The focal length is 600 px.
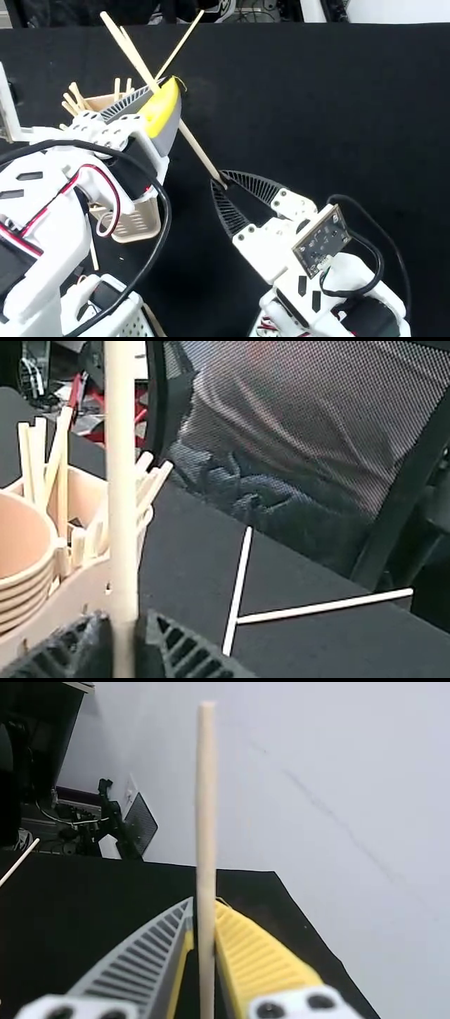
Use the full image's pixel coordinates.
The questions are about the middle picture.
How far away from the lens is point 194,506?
634 mm

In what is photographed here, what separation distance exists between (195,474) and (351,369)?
30.7 cm

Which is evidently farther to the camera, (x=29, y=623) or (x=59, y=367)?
(x=59, y=367)

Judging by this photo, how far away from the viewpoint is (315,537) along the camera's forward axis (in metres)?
0.92

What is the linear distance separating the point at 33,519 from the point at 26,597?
44 mm

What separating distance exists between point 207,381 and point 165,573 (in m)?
0.45

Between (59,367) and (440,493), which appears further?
(59,367)

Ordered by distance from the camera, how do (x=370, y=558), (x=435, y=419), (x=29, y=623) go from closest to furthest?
(x=29, y=623) → (x=435, y=419) → (x=370, y=558)

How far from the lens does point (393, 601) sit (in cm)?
56.9

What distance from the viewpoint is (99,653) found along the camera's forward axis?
0.13 metres

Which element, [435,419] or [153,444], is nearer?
[435,419]

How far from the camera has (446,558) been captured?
116.9 cm

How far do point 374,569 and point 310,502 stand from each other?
0.438 ft

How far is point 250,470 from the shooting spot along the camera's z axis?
3.032 feet

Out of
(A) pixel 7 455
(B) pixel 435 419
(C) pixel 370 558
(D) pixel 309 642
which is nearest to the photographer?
(D) pixel 309 642

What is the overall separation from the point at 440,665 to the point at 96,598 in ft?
1.09

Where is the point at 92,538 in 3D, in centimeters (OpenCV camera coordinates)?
(-5.6, 1.3, 24.9)

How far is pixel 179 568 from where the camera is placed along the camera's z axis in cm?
53.6

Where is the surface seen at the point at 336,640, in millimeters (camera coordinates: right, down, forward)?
(90, 107, 501)

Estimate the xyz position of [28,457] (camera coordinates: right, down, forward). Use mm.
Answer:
(-102, -27, 302)

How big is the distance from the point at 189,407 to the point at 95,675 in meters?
0.86

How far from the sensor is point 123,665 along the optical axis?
13.9 centimetres

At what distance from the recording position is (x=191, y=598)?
0.50 metres
